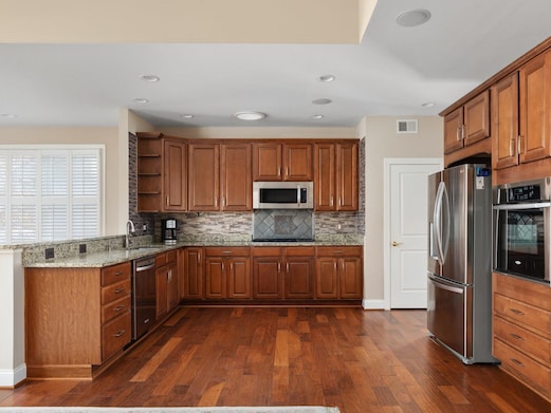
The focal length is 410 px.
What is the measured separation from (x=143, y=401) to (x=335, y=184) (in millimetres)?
3885

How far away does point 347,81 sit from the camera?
4149 mm

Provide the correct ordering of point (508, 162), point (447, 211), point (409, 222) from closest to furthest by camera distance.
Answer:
point (508, 162) → point (447, 211) → point (409, 222)

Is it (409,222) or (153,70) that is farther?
(409,222)

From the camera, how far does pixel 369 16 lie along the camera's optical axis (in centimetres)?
289

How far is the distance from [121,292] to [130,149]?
7.86 feet

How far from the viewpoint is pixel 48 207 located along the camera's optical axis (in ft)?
20.3

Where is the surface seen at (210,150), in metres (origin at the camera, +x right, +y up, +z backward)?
(-0.91, 0.78, -5.86)

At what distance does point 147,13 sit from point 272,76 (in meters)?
1.22

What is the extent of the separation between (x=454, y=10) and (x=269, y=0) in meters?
1.39

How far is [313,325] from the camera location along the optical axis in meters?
4.55

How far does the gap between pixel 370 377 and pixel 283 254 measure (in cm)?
273

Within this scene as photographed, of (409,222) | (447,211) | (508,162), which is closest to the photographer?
(508,162)

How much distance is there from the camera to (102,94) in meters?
4.63

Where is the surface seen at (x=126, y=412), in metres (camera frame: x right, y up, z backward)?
(-0.90, -1.24, -2.45)

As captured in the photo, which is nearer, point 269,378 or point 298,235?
point 269,378

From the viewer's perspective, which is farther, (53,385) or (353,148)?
(353,148)

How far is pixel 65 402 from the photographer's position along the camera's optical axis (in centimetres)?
263

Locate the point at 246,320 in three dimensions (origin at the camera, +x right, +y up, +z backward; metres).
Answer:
(-0.34, -1.35, -4.82)

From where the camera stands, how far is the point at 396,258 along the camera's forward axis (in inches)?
212

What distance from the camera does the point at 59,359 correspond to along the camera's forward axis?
10.1ft

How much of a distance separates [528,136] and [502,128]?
321mm

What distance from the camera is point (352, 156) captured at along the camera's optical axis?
575 centimetres
